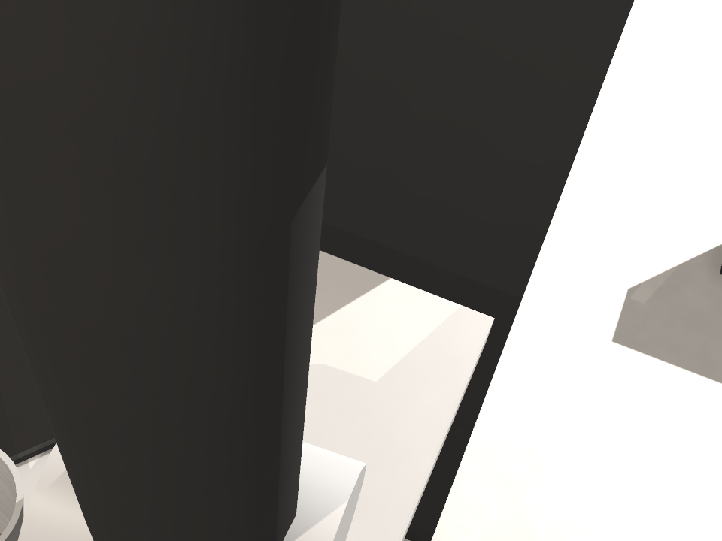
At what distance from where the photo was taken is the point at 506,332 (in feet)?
3.315

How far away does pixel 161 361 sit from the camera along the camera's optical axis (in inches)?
9.56

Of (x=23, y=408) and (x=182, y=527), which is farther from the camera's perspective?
(x=23, y=408)

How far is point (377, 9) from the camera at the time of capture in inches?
32.19

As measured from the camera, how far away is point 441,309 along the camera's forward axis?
2.428 feet

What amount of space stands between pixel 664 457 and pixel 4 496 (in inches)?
44.23

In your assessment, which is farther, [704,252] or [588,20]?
[704,252]

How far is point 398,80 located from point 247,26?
69.8cm

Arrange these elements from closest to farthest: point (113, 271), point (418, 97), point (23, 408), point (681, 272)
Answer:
1. point (113, 271)
2. point (23, 408)
3. point (418, 97)
4. point (681, 272)

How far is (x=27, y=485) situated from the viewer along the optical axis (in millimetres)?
615

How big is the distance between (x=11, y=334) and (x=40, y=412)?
6.2 centimetres

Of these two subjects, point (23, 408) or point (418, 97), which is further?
point (418, 97)

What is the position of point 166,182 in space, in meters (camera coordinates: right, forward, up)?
(-0.034, 0.191, 0.016)

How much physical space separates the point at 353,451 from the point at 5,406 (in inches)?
8.15

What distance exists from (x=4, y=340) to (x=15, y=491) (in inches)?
7.60

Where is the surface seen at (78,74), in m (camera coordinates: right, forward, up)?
(-0.043, 0.165, 0.030)

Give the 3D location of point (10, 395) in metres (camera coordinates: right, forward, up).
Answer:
(-0.207, 0.643, -0.074)

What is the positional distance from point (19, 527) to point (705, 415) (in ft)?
3.998

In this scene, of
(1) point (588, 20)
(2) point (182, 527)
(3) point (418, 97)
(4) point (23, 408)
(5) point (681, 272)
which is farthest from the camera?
(5) point (681, 272)

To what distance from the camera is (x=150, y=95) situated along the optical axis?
0.563 feet

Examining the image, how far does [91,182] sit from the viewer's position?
188mm

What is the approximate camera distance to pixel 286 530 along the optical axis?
0.405 meters

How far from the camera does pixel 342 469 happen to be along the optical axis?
43.8 cm
